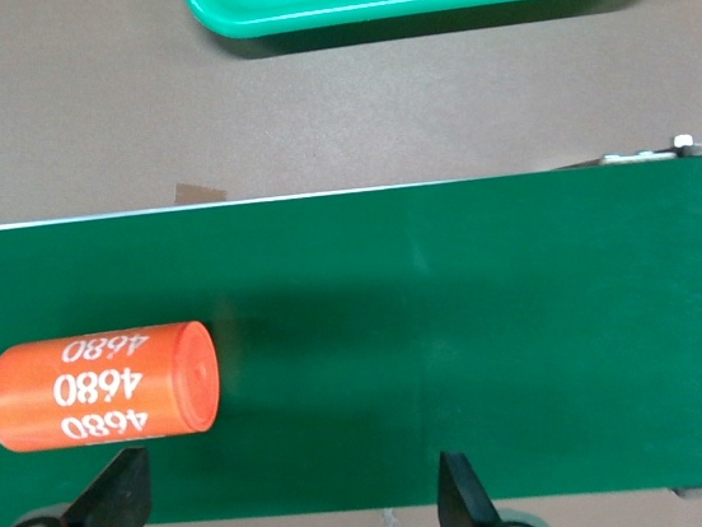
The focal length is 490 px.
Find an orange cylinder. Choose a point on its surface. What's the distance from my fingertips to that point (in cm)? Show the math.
Where the fingertips would meet: pixel (298, 463), depth ~ 16.4 cm
Orange cylinder: pixel (140, 383), depth ~ 17.5 cm
Forward = object depth - fingertip depth = 17.5 - 16.4 = 1.1 cm
Right of the fingertips ~ -5.7 cm
Down from the fingertips ~ -2.4 cm
Total distance = sqrt(forward**2 + right**2 + down**2) = sqrt(1.1**2 + (-5.7)**2 + (-2.4)**2) = 6.3 cm
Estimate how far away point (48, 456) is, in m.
0.23
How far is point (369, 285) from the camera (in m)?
0.22
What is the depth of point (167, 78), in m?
0.27
